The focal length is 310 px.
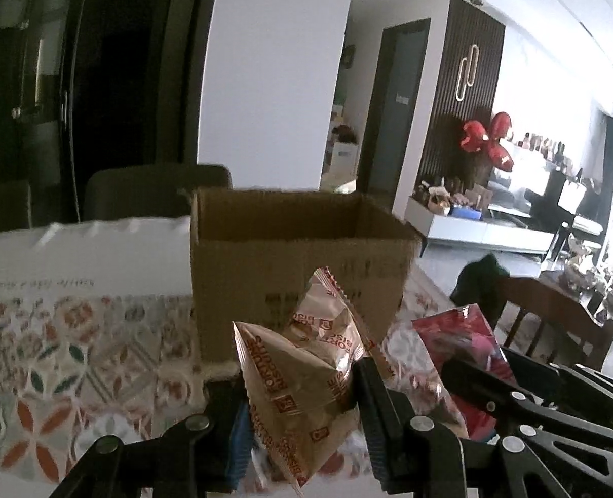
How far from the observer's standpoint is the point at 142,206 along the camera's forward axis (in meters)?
0.65

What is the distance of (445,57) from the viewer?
2009 mm

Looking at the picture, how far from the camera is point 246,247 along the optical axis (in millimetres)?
260

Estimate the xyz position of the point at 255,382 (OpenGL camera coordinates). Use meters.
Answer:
(-0.016, -0.042, -0.091)

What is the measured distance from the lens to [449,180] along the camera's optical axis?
2503 mm

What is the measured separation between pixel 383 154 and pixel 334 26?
2.18 metres

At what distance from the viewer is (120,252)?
0.51 meters

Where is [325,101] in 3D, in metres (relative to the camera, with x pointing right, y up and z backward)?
(0.087, 0.699, -1.352)

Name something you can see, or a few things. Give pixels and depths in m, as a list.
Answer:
- red packet (459, 342): 0.156 m
- tan biscuit packet (303, 373): 0.094 m

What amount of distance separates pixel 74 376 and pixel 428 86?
2819 mm

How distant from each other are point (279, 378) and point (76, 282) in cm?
48.3

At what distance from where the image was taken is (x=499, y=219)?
259.8cm

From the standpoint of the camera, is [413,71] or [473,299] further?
[413,71]

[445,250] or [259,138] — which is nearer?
[259,138]

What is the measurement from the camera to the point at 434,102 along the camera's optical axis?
7.223ft

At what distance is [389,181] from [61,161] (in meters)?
2.83

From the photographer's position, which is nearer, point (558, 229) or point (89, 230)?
point (89, 230)

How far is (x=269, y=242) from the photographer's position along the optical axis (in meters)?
0.26
